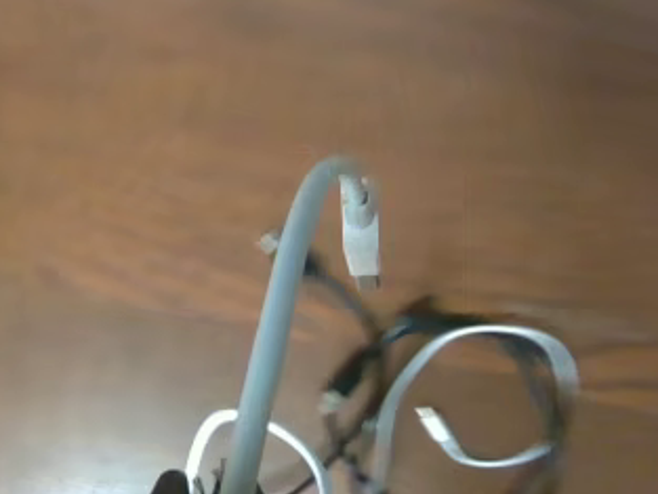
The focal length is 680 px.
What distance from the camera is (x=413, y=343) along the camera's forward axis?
449 millimetres

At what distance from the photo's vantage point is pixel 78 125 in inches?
18.20

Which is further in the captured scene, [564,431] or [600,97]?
[600,97]

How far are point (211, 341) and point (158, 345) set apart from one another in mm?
36

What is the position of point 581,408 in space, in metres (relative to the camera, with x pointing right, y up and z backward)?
(0.149, -0.099, -0.448)

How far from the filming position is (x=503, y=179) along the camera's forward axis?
1.531ft

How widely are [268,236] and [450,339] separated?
0.435 feet

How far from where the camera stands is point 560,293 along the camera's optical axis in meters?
0.46

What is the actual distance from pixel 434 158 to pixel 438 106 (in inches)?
1.38

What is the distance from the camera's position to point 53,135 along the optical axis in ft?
1.51

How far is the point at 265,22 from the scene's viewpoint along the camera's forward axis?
477 mm

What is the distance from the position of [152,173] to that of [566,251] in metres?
0.27

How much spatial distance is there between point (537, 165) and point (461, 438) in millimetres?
178

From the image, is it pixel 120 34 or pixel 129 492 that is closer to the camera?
pixel 129 492

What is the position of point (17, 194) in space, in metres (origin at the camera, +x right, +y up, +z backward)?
(-0.219, 0.038, -0.453)

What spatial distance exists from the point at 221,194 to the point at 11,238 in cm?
15.2

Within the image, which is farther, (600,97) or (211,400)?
(600,97)

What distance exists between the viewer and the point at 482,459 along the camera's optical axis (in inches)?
17.36

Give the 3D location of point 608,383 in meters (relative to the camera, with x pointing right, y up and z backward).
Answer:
(0.165, -0.084, -0.451)

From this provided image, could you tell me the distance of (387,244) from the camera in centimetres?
45.8

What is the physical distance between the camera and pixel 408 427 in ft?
1.45
